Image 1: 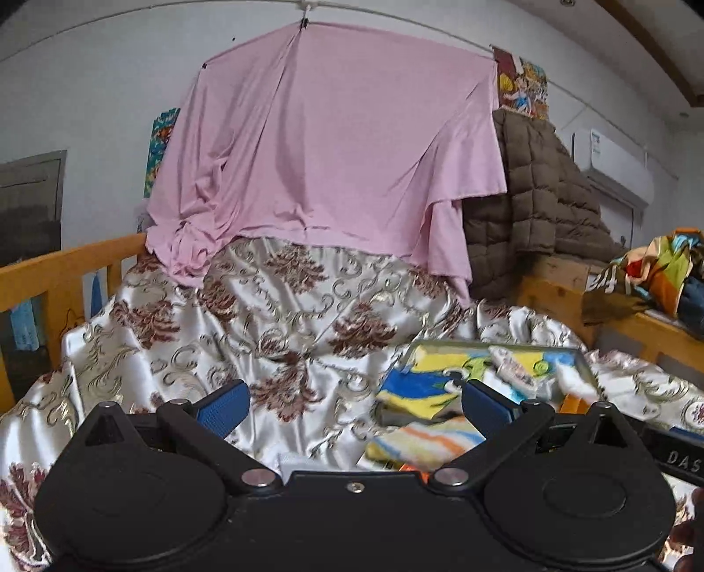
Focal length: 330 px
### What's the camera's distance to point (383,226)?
1199mm

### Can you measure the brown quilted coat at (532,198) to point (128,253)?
1128mm

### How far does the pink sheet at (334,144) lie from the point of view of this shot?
1125mm

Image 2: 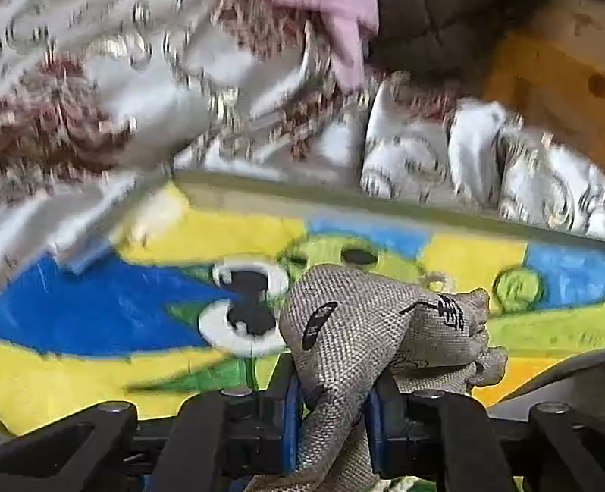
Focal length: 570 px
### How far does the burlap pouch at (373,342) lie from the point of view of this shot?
135mm

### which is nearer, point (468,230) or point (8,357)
Point (8,357)

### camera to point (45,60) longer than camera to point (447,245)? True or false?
True

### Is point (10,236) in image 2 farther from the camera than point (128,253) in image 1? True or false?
False

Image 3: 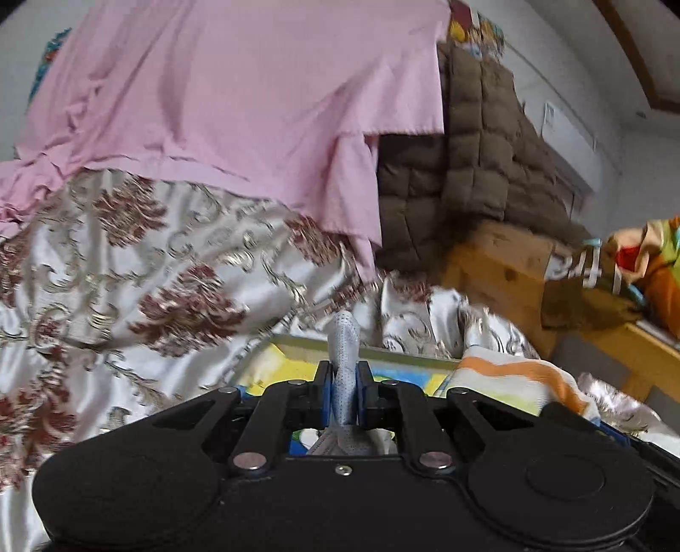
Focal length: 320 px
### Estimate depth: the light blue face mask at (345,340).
137mm

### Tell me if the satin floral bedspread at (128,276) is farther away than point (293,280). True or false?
False

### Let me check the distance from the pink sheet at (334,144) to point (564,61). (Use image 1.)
1647mm

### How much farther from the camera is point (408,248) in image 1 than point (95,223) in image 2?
810mm

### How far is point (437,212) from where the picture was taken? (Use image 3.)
663mm

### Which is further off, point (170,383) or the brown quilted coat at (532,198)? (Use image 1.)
The brown quilted coat at (532,198)

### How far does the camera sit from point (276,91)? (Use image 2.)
579mm

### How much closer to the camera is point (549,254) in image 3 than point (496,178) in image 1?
411mm

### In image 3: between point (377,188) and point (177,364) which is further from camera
Point (377,188)

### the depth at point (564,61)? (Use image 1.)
1299mm

